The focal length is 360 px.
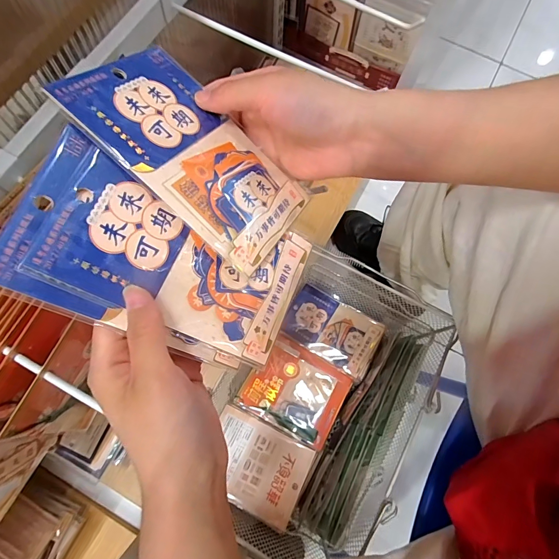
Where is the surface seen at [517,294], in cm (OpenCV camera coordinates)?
(21.3, 1.3, 31.9)

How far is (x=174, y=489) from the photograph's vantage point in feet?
0.565

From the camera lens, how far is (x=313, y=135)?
21.9 cm

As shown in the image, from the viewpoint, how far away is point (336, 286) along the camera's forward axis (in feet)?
2.000

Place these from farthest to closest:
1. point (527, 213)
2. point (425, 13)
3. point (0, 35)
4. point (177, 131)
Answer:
1. point (425, 13)
2. point (0, 35)
3. point (527, 213)
4. point (177, 131)

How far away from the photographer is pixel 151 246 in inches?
7.94

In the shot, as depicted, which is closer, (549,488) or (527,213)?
(549,488)

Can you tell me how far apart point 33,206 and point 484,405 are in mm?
434

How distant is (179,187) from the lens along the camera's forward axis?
0.201 meters

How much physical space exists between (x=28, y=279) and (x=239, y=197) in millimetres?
118

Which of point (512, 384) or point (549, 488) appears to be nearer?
point (549, 488)

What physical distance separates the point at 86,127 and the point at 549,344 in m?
0.383

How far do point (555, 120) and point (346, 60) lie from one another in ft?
2.060

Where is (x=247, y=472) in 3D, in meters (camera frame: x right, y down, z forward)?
(-0.041, 0.248, 0.460)

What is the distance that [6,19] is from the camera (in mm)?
432

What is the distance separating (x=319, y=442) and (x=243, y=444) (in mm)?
103

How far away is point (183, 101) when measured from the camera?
226 millimetres

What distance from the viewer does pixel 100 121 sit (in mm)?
189

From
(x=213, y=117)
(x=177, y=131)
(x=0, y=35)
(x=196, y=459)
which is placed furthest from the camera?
(x=0, y=35)

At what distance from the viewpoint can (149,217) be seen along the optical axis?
0.661 ft

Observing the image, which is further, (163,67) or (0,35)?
(0,35)

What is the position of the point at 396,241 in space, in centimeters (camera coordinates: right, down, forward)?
(18.6, -6.1, 56.6)

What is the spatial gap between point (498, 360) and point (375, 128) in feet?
0.859
